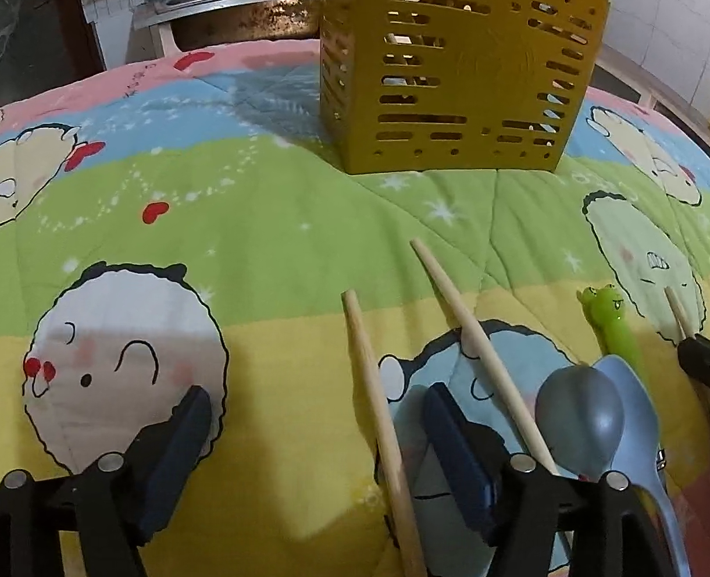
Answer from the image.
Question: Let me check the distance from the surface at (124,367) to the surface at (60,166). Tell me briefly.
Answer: About 17.5 cm.

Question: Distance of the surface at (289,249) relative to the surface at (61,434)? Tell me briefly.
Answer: About 11.7 cm apart.

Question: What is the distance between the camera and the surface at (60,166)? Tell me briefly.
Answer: Looks like 17.3 cm.

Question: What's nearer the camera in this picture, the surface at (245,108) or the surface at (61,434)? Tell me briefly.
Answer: Closer: the surface at (61,434)

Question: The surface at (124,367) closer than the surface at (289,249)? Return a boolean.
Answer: True

